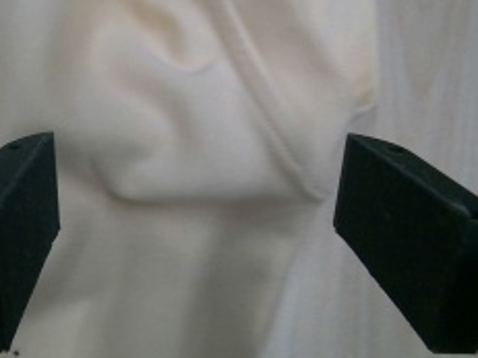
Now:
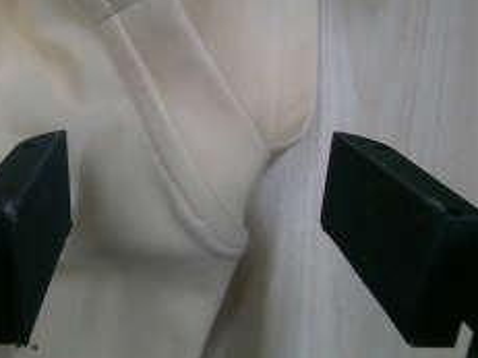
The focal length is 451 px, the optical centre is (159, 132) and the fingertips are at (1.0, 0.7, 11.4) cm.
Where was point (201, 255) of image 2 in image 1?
[294, 198]
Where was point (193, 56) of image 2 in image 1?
[296, 25]
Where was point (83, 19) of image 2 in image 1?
out of view
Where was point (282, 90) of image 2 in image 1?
[349, 67]
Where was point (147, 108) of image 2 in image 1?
[248, 69]
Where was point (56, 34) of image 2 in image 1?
[162, 0]
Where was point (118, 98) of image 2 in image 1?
[220, 59]
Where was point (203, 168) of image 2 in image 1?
[302, 120]
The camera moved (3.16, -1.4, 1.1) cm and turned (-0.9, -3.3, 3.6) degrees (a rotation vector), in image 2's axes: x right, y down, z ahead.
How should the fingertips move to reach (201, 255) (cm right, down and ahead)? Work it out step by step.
Match in image 1: (294, 198)
Lens distortion: small
Corrected for the turn = (294, 198) rotated by (0.9, 3.3, -3.6) degrees = (326, 182)
Disparity in x = 326 - 201 = 125 px
Pixels from centre = 326 - 159 = 167 px
Depth = (focal length * move right - pixels from centre * move ahead) / disparity = (451 * 3.16 - 167 * 1.1) / 125 = (1425.16 - 183.7) / 125 = 1241.46 / 125 = 9.9 cm
Right of the camera = (x - centre x) * depth / focal length = (201 - 159) * 9.9 / 451 = 0.9 cm
Down from the camera = (y - centre y) * depth / focal length = (255 - 132) * 9.9 / 451 = 2.7 cm
Offset = (right, down, depth) - fingertips = (0.9, 2.7, 9.9) - (1.0, 0.7, 11.4) = (-0.1, 2.0, -1.5) cm
Between the fingers? maybe
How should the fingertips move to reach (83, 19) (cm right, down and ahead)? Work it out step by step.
Match in image 1: out of view, so can't triangulate
Estimated depth: about 12.3 cm
Right of the camera = (x - centre x) * depth / focal length = (83 - 159) * 12.3 / 451 = -2.1 cm
Down from the camera = (y - centre y) * depth / focal length = (19 - 132) * 12.3 / 451 = -3.1 cm
Offset = (right, down, depth) - fingertips = (-2.1, -3.1, 12.3) - (1.0, 0.7, 11.4) = (-3.1, -3.8, 0.9) cm
Between the fingers? no
